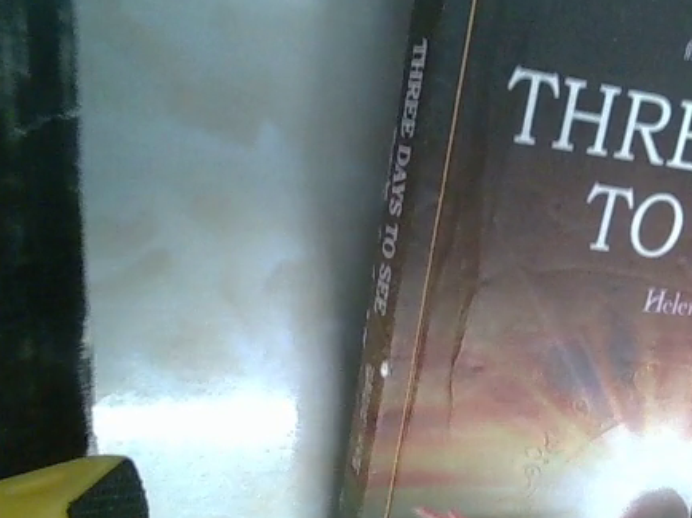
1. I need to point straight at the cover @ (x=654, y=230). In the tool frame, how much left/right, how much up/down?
5.0 centimeters to the right, then 2.0 centimeters up
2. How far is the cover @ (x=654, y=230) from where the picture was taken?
13.2 centimeters
